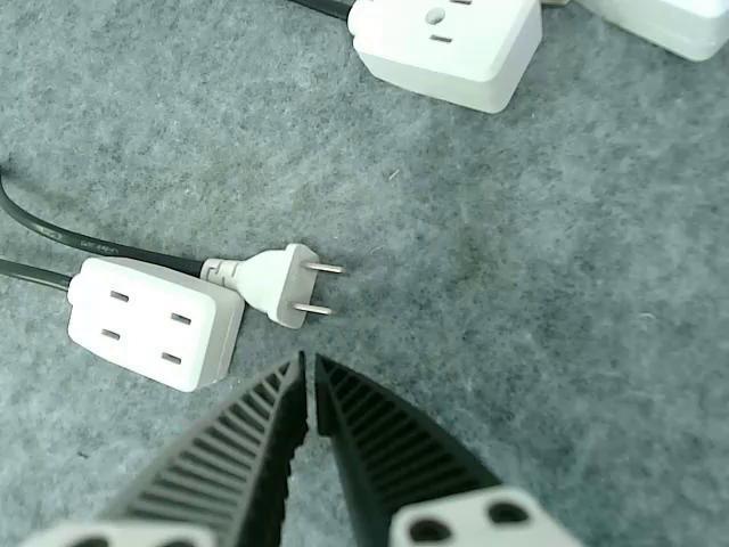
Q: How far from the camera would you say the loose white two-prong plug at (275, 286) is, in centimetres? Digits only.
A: 14.9
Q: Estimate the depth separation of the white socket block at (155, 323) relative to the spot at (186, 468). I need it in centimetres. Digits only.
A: 6.4
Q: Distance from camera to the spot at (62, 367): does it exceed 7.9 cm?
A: yes
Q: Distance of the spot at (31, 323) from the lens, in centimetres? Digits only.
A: 19.3
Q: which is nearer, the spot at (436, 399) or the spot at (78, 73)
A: spot at (436, 399)
